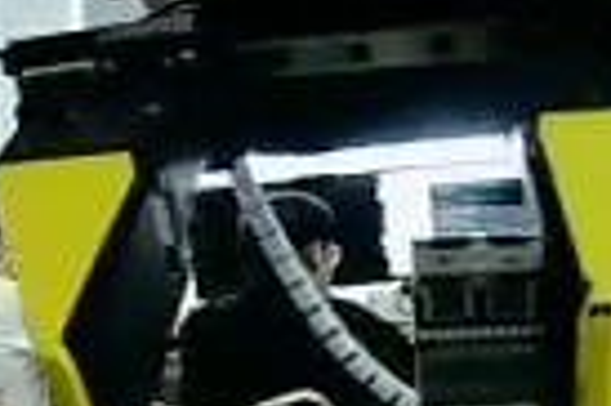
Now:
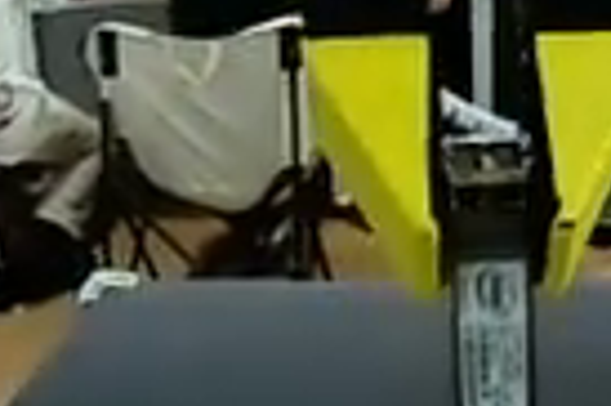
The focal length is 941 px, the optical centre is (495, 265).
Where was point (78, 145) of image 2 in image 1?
out of view
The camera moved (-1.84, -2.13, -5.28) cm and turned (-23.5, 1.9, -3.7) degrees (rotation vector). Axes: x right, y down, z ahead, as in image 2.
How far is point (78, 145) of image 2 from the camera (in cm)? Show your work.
Match in image 1: out of view, so can't triangulate
Depth by eye ≈ 223.9 cm
